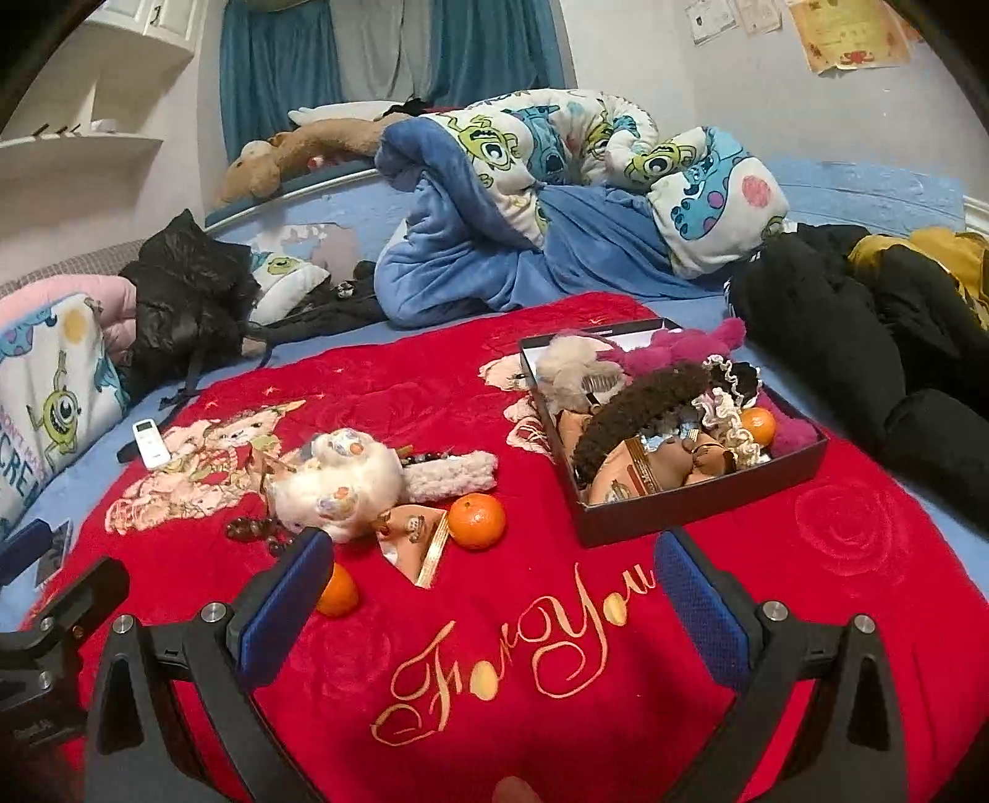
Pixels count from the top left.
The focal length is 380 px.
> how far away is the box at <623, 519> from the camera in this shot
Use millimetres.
217
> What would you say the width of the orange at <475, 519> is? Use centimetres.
3.8
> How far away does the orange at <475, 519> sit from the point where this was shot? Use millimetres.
236
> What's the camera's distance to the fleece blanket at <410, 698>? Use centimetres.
15.3
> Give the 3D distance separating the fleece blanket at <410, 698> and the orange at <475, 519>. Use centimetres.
11.9
